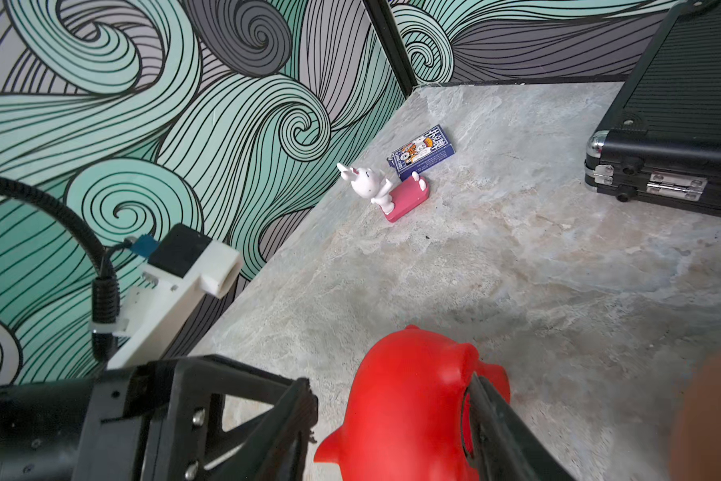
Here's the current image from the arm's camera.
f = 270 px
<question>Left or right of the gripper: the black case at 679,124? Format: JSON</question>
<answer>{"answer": "right"}</answer>
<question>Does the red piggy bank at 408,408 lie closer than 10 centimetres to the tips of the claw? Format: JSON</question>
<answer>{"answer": true}</answer>
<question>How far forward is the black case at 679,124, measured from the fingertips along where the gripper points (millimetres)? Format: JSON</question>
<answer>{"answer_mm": 164}</answer>
